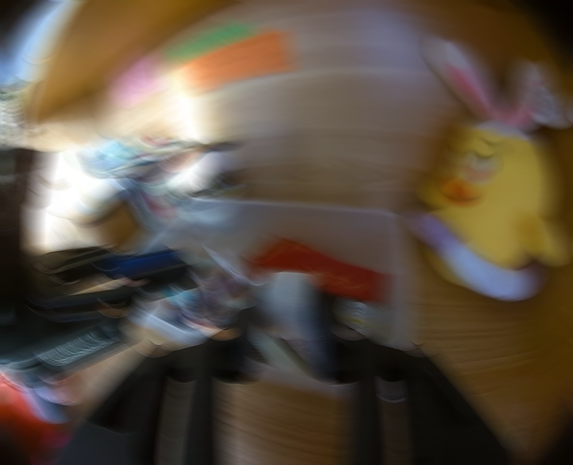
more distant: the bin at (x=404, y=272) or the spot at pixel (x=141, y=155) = the spot at pixel (x=141, y=155)
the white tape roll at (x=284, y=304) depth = 103mm
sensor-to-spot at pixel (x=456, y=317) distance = 162mm
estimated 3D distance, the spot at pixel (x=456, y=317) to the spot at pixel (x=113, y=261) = 316mm
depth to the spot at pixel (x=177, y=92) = 281mm
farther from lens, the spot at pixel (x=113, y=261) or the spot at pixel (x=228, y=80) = the spot at pixel (x=228, y=80)
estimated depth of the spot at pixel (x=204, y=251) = 294mm
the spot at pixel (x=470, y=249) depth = 132mm
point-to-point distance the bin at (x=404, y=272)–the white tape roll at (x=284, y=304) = 93mm
